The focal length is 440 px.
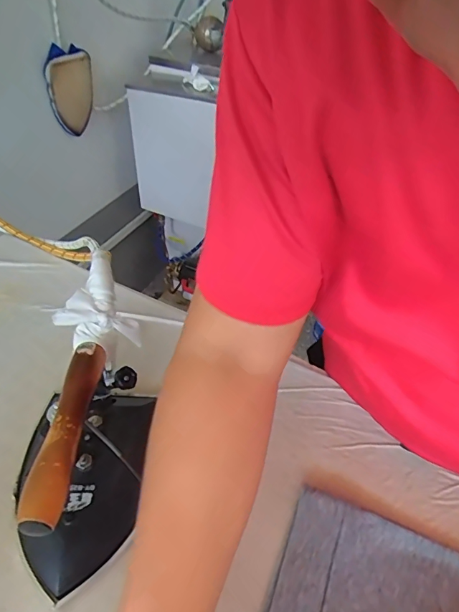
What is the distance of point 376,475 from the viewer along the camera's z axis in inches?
17.60

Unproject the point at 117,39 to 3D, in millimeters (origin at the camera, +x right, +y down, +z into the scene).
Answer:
(-266, -631, 1033)

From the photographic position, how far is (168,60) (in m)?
1.193

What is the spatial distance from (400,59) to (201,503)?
27.2 centimetres

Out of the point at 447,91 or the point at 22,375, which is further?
the point at 22,375

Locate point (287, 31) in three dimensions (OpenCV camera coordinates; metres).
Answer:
(0.029, -0.138, 0.219)

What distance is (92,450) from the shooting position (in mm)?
413

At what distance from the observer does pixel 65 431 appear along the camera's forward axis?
1.156 feet

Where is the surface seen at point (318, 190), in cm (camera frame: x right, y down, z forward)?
(5.2, -6.7, 25.3)

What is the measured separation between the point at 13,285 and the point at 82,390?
0.295 m

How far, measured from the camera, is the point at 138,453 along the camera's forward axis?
1.398 feet

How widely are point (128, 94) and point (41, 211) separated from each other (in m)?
0.367

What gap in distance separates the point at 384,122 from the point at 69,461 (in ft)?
1.041

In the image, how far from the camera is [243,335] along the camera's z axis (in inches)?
12.68

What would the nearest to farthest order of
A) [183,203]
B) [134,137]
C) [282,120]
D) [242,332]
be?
[282,120], [242,332], [134,137], [183,203]

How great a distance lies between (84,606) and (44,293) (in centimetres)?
38.3

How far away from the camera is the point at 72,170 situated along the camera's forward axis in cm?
106.4

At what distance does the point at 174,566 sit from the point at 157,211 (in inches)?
44.41

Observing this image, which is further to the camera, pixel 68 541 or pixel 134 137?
pixel 134 137

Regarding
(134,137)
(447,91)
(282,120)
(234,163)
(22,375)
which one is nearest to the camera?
(447,91)

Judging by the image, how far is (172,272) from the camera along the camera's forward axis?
4.582 feet

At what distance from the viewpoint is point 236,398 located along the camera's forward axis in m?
0.305

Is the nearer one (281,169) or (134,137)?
(281,169)
